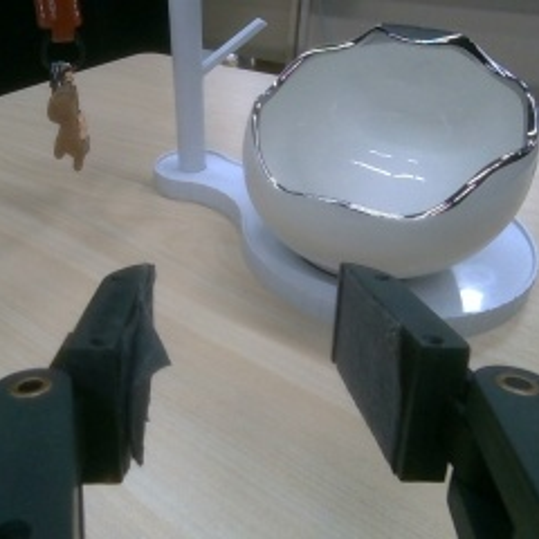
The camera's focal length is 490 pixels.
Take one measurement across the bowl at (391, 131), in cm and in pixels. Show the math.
True size ≈ 12.2 cm
Opposite edges: (244, 137), (535, 164)
Apparent size = √((535 - 244)² + (164 - 137)²) = 292 px
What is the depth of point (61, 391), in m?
0.07
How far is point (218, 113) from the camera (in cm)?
46.1
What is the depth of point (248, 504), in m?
0.17
